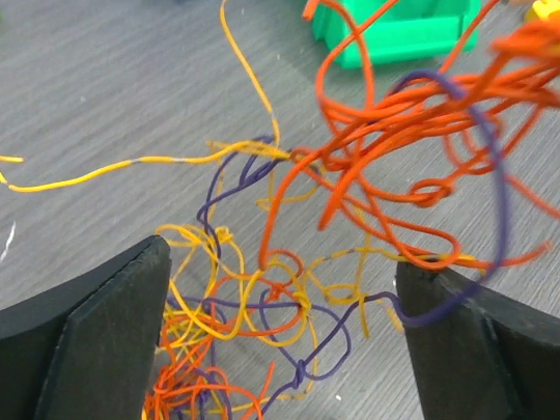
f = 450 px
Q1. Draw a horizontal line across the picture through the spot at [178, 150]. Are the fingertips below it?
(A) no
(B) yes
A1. B

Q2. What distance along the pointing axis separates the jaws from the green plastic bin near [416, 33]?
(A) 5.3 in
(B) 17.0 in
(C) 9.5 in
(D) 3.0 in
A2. C

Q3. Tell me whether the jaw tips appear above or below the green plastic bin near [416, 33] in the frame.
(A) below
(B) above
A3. A

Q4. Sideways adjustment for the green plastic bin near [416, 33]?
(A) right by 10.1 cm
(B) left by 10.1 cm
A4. A

